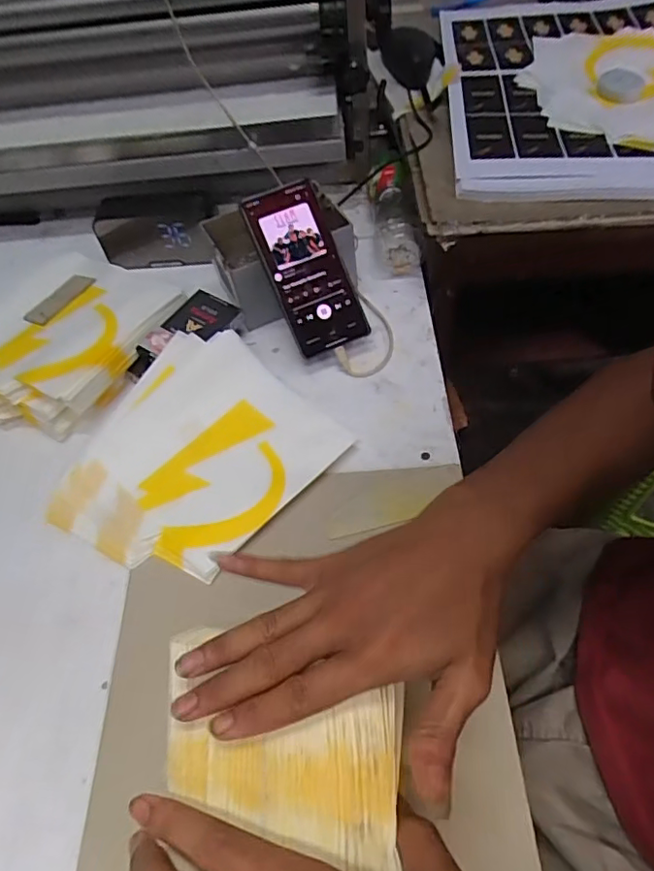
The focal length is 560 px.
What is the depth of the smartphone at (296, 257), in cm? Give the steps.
Edges: (277, 188), (339, 347)
Physical span across the view: about 17.2 cm
Span in pixels = sqrt((339 - 277)^2 + (347 - 188)^2) = 171 px
Depth = focal length * physical span / span in pixels = 560 * 17.2 / 171 = 56.3 cm
